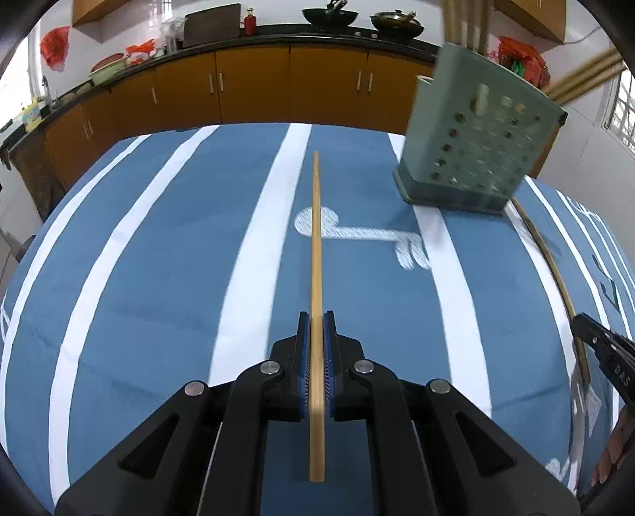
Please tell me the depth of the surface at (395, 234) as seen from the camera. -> 7.0 in
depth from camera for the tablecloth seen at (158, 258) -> 5.9 in
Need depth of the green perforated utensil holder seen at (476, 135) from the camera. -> 5.6 in
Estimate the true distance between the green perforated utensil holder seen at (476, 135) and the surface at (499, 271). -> 4.4 in
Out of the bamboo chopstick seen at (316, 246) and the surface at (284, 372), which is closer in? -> the surface at (284, 372)
